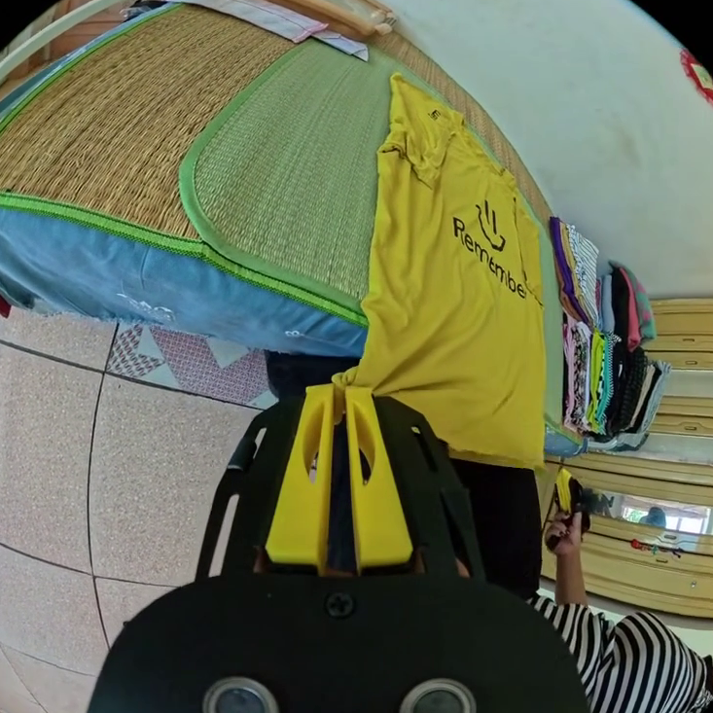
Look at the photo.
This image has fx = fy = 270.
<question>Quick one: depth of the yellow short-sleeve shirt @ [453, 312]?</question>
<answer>~0.434 m</answer>
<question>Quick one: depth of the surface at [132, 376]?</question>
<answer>~0.597 m</answer>
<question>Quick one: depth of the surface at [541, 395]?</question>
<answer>~0.643 m</answer>
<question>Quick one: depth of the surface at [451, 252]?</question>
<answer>~0.456 m</answer>
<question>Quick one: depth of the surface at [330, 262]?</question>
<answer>~0.299 m</answer>
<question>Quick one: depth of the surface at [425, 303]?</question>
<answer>~0.384 m</answer>
